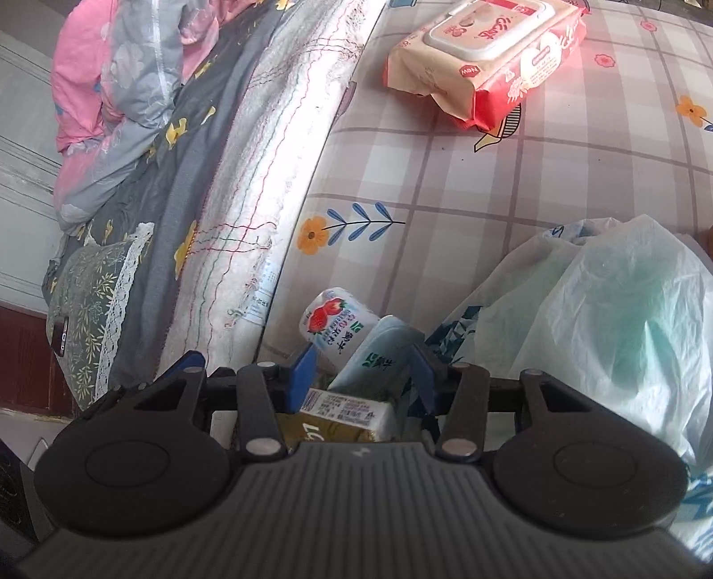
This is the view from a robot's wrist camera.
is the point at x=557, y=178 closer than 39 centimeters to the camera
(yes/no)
yes

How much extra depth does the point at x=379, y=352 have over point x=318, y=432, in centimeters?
2.8

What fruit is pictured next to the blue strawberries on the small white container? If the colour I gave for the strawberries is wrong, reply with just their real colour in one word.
Red

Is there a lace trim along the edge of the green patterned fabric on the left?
Yes, the green patterned fabric has a white lace edge.

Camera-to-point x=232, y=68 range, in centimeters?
44.6

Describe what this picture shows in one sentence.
A black two-jawed gripper is over a small white container and other packages on a checked, flower-printed surface, with a pack of wipes, a translucent plastic bag and some bedding around them.

